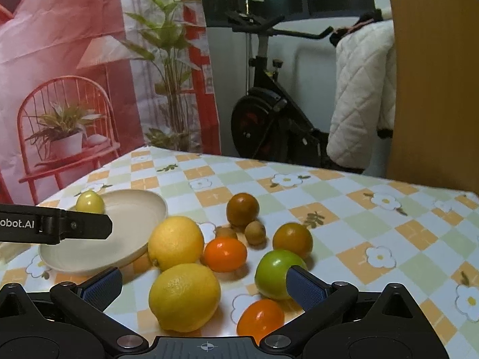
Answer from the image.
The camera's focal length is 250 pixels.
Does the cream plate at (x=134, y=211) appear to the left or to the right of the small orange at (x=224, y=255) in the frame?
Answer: Left.
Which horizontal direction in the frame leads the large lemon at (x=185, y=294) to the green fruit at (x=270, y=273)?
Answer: Right.
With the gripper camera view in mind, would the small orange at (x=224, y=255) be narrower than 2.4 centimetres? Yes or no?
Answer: No.
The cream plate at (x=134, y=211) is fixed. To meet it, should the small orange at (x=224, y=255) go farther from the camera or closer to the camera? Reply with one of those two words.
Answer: Farther.
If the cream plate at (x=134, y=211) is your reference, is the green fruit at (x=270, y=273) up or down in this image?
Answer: Down.
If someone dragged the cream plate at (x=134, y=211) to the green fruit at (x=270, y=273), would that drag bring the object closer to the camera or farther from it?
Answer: Closer.
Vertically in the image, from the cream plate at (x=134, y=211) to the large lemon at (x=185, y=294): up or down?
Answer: Down.
